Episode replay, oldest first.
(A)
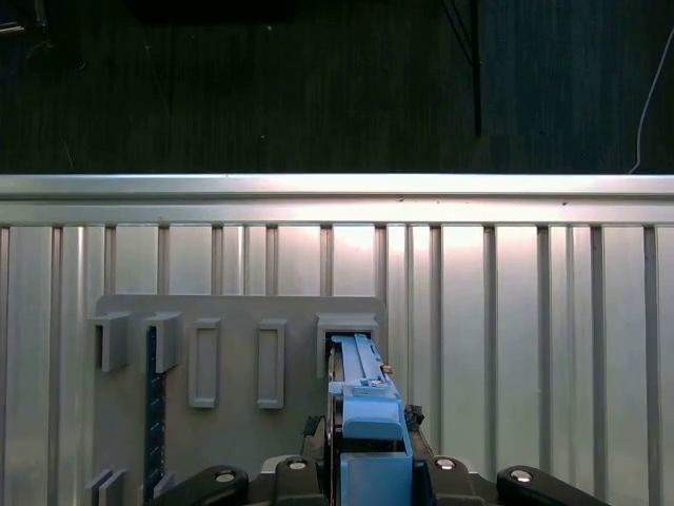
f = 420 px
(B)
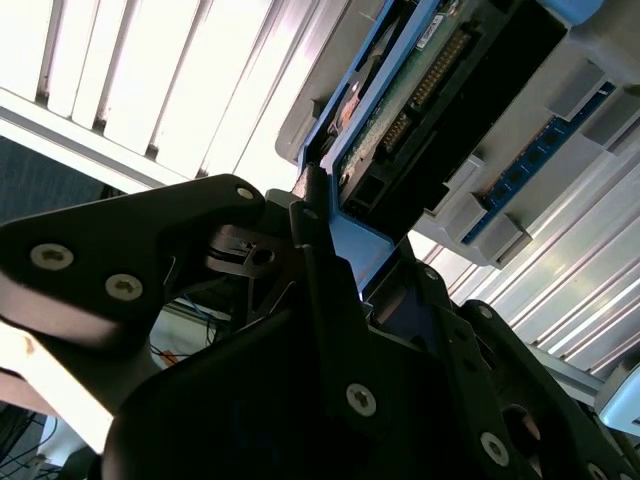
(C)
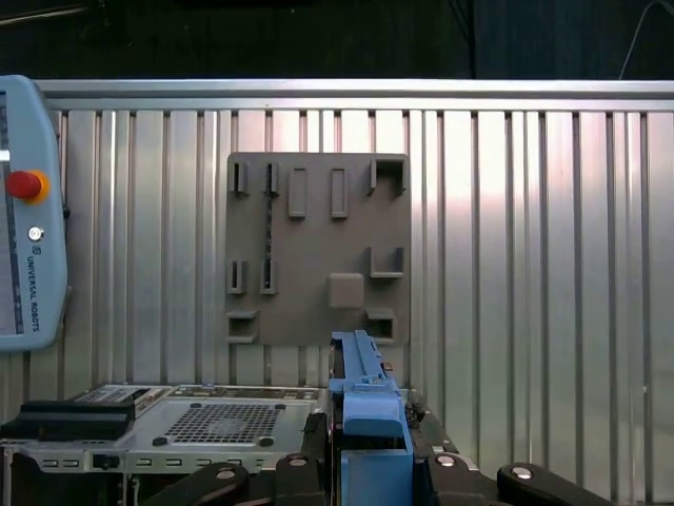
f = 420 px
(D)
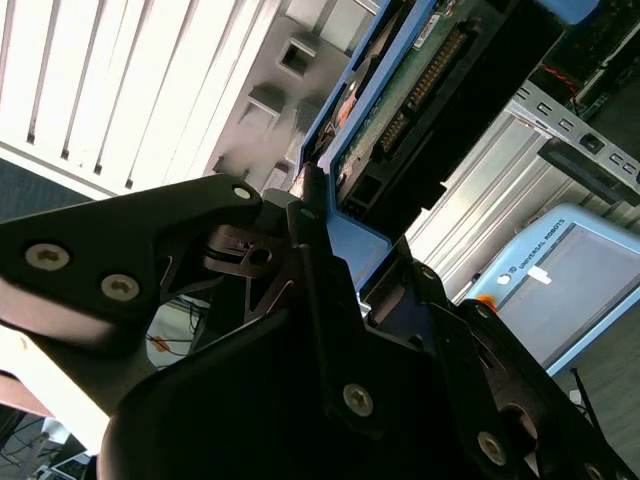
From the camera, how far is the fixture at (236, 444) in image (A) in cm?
28.9 centimeters
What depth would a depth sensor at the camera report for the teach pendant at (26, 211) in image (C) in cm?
43.6 centimeters
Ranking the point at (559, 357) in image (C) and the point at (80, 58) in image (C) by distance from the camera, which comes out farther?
the point at (80, 58) in image (C)
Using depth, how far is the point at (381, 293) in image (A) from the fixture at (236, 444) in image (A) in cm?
14.7 centimeters
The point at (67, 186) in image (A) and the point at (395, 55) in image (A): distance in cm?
102.7 centimeters
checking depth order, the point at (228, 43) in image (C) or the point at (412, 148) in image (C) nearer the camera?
the point at (412, 148) in image (C)
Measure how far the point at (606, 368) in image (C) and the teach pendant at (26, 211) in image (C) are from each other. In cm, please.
66.3 centimeters
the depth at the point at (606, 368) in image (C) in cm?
47.5 centimeters
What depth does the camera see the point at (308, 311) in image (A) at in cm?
29.4 centimeters
